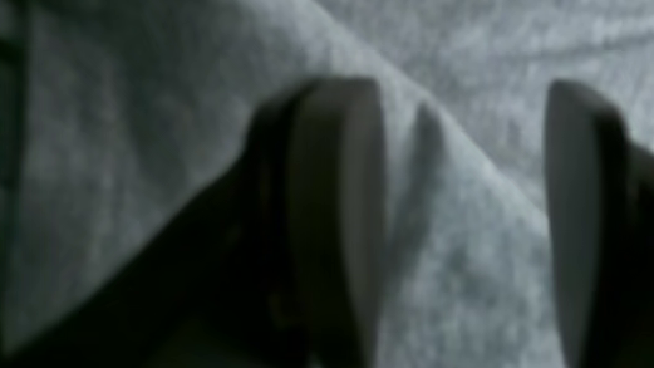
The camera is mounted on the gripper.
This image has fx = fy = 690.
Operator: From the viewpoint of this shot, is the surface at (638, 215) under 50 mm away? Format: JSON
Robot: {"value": false}
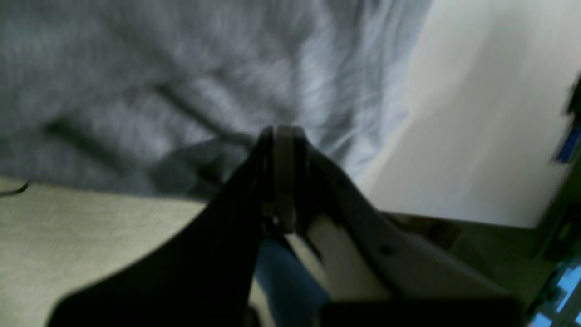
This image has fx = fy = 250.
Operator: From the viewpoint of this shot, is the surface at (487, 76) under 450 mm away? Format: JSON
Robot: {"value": true}
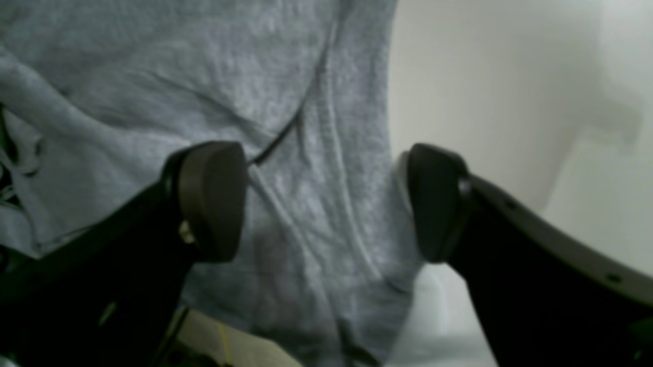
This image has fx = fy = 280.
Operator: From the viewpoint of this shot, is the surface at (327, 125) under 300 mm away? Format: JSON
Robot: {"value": true}
